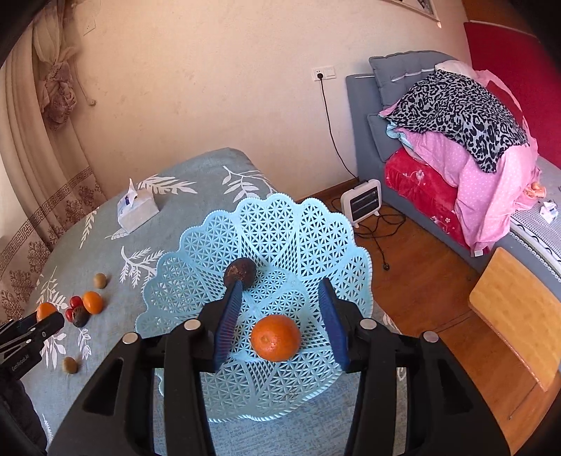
The real-world distance between point [319, 112] and point [273, 171] is approximately 500 millimeters.
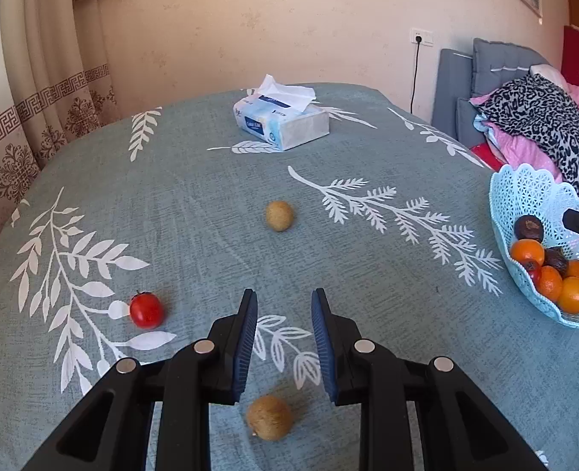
The real-world distance between point [426, 63] and point [367, 178] is approximately 1397 millimeters.
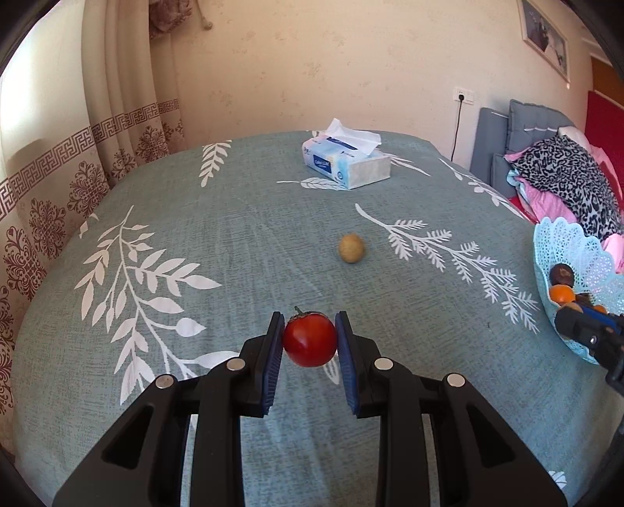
The real-world distance between point [230, 153] and point [355, 401] is approximately 470 millimeters.
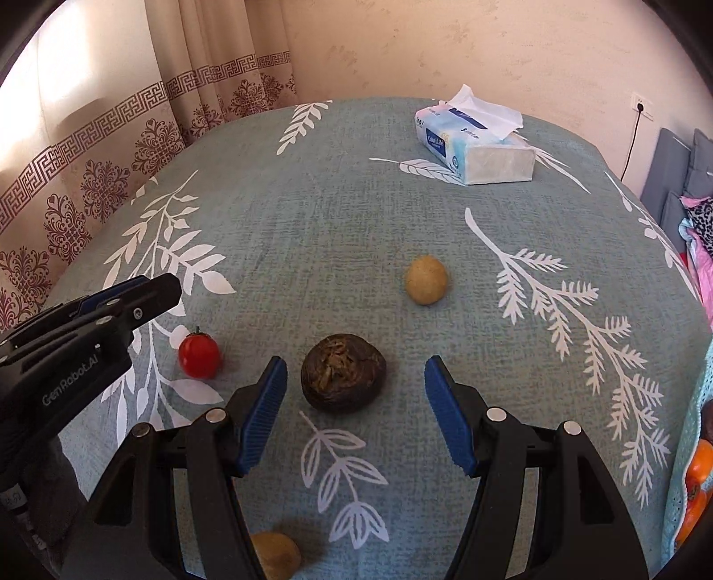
The real-world distance between point [331, 502] and point [147, 188] is approximately 470 millimeters.
